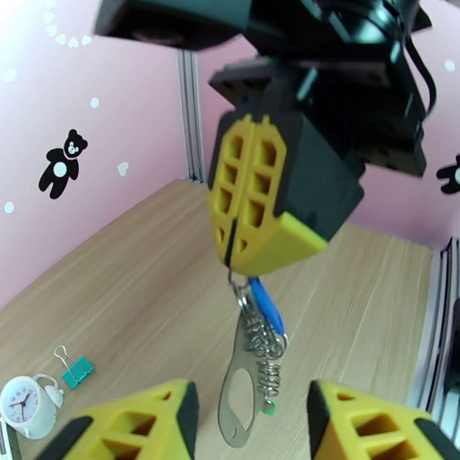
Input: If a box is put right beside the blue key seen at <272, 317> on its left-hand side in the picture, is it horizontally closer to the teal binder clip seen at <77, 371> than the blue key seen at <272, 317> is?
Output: yes
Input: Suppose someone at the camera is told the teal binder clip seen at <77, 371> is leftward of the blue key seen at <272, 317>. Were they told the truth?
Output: yes
